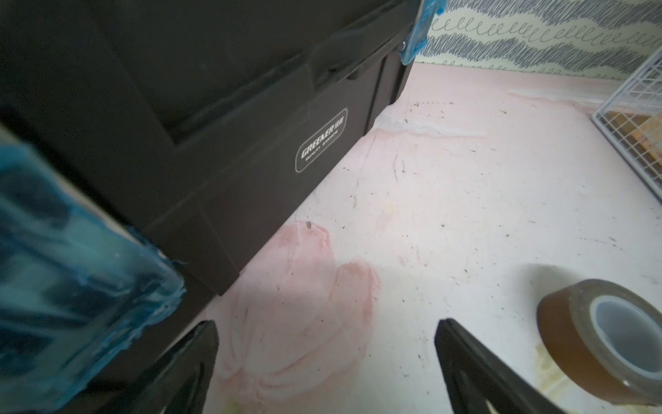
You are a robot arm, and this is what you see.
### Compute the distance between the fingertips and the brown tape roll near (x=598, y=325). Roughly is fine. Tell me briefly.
Close to 15 centimeters.

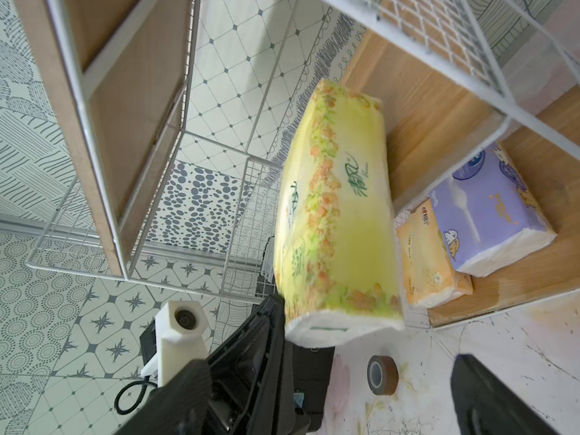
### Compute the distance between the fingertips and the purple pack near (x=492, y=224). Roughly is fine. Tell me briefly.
Close to 28 centimeters.

